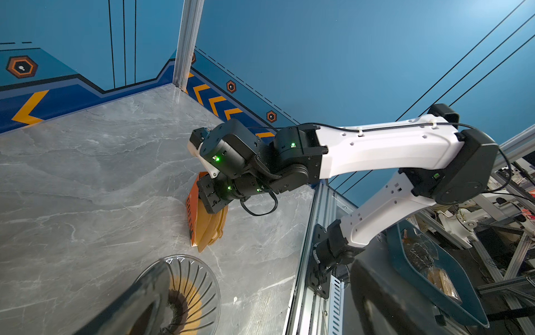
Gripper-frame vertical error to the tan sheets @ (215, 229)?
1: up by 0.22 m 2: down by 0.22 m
2

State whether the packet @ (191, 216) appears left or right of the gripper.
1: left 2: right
1

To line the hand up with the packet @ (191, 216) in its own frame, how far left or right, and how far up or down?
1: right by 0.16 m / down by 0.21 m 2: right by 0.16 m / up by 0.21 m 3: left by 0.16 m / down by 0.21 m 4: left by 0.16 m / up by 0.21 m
3

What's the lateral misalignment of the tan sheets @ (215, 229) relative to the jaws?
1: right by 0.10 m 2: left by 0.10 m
2

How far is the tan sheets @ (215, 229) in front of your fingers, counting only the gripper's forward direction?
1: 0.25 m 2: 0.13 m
1

